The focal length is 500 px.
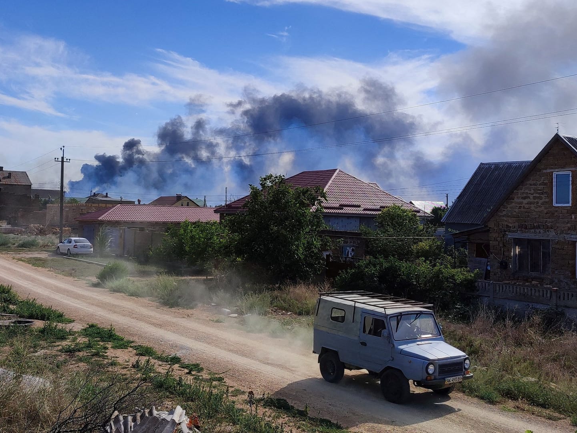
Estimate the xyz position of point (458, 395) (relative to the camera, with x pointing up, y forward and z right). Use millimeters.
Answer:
(-3765, 10879, 3571)

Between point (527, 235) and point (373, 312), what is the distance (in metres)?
14.7

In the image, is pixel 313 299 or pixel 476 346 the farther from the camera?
pixel 313 299

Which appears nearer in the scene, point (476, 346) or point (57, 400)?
point (57, 400)

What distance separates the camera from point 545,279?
2192cm

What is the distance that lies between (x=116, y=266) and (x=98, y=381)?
1730cm

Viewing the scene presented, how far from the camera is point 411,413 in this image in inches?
375

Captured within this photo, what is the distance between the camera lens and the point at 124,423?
6560 millimetres

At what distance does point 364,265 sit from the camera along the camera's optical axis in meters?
21.3

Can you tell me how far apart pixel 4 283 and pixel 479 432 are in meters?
22.5

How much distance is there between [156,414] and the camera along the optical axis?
6668 millimetres

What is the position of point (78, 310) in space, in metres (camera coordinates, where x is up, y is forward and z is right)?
(-3.56, 18.54, -7.90)

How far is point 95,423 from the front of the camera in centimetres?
668

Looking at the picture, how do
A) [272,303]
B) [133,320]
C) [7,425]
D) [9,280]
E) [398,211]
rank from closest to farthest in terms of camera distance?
[7,425]
[133,320]
[272,303]
[9,280]
[398,211]

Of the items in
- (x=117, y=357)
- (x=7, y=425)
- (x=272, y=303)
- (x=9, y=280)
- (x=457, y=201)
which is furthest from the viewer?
(x=457, y=201)

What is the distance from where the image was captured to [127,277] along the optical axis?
26.0 m

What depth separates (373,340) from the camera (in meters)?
10.4

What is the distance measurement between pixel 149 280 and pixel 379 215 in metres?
13.7

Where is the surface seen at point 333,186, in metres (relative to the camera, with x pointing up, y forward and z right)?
(2.01, 33.92, 2.97)

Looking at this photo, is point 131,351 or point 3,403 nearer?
point 3,403

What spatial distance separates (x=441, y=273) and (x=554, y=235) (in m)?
5.53

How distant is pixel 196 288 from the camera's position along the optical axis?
23.0m

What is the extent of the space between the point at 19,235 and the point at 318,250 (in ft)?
138
